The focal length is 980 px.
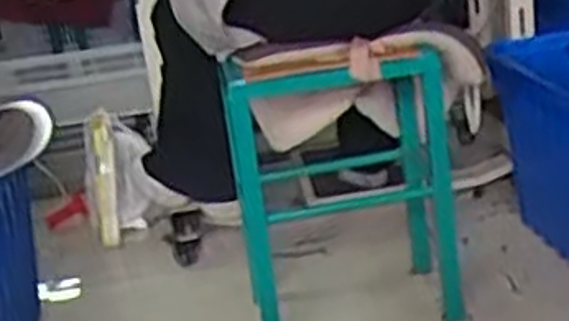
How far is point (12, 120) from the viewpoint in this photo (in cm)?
165.7

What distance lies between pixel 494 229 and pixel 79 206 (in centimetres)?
103.5

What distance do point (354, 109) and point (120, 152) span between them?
2.269 ft

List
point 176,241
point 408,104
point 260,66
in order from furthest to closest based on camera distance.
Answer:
point 176,241
point 408,104
point 260,66

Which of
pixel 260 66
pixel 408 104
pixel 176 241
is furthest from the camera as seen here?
pixel 176 241

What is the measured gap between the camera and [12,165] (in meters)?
1.647

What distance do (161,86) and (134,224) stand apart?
15.29 inches

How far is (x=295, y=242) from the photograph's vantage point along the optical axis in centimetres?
218.0

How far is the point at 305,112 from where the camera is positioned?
1.723m

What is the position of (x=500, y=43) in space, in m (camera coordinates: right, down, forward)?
(0.460, -0.248, 2.055)

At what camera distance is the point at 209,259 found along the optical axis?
2.235 meters

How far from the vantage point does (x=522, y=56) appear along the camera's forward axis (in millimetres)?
2056

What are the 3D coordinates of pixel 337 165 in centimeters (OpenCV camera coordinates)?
(10.5, 1.0, 192.5)

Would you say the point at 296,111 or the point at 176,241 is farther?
the point at 176,241

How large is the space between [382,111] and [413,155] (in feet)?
0.529

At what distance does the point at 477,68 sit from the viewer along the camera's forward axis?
1.727 meters

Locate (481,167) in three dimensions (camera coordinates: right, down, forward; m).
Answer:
(0.467, 0.016, 2.308)

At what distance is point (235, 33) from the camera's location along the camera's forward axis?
161.9 cm

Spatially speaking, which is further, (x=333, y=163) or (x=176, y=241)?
(x=176, y=241)

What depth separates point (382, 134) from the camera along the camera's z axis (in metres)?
1.856

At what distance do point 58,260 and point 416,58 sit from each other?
129.9 centimetres

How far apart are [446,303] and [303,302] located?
319 mm
